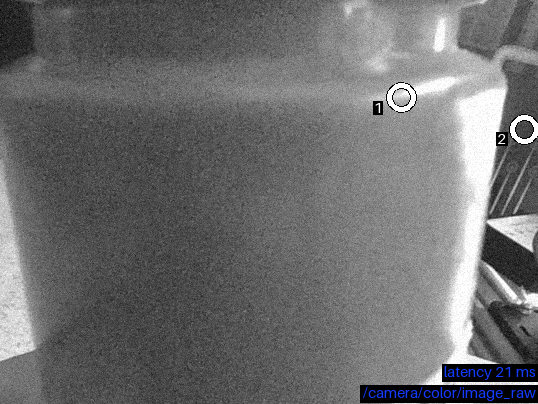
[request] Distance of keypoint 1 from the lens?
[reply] 4.6 cm.
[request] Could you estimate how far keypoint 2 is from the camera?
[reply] 67.7 cm.
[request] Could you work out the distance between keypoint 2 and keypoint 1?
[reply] 72.0 cm.
